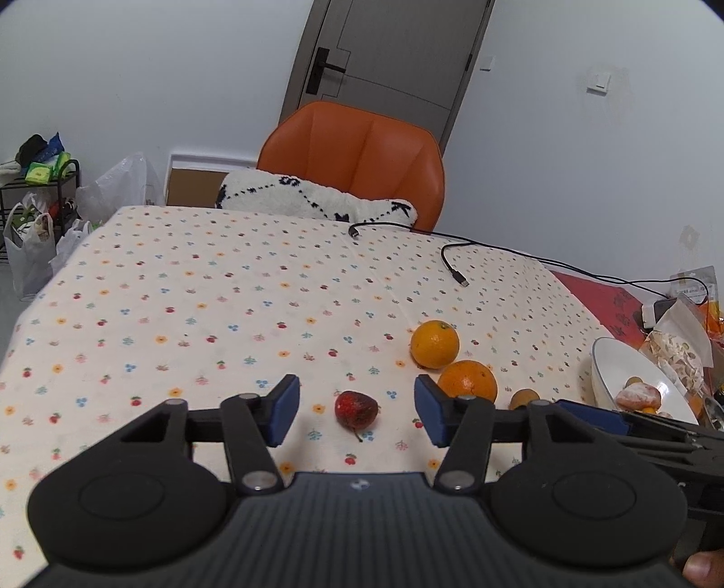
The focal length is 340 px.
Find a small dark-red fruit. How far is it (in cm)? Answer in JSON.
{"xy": [355, 410], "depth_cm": 18.7}
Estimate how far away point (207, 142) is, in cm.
133.8
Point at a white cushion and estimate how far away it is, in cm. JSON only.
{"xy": [316, 199], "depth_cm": 76.3}
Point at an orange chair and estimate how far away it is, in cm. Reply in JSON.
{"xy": [357, 163], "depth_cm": 85.4}
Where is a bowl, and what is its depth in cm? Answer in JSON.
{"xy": [606, 361], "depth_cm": 31.2}
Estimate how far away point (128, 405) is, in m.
0.157
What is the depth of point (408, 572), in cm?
3.8
